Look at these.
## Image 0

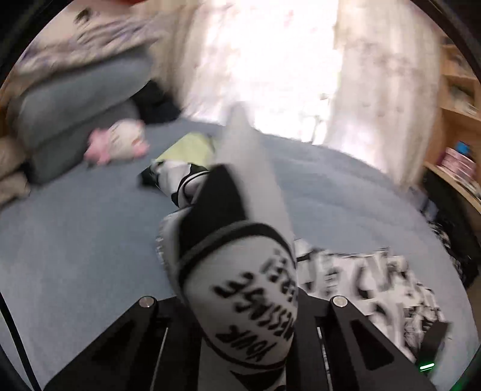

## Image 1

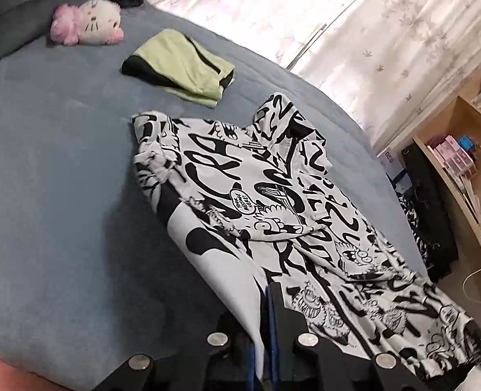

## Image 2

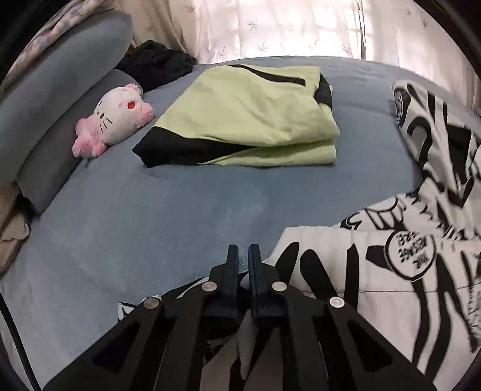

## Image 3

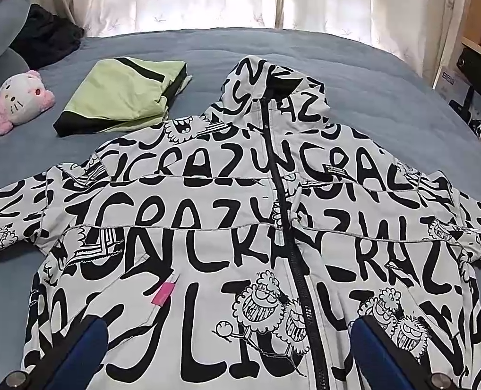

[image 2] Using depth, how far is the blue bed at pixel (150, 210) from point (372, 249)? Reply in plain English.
They're about 7.9 in apart.

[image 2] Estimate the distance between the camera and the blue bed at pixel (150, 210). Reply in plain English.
Roughly 7.1 in from the viewpoint.

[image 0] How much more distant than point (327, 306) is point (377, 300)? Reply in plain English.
About 4.9 in.

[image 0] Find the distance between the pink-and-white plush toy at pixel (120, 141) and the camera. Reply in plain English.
It's about 18.5 in away.

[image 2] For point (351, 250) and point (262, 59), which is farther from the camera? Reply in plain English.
Point (262, 59) is more distant.

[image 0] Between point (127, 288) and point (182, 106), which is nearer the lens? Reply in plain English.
Pretty sure it's point (127, 288).

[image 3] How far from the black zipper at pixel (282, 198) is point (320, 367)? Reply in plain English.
Roughly 9.7 in.

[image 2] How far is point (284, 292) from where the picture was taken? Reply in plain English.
Roughly 2.8 in from the viewpoint.

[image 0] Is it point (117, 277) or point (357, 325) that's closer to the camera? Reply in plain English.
That's point (357, 325).

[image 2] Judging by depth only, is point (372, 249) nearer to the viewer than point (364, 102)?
yep

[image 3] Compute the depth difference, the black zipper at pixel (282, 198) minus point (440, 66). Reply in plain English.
Estimated -27.2 in.

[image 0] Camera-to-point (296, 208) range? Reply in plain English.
Its depth is about 17.1 in.

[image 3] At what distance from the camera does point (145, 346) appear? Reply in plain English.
About 9.1 in from the camera.

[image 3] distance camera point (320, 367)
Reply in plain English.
Point (320, 367) sits about 9.1 in away.

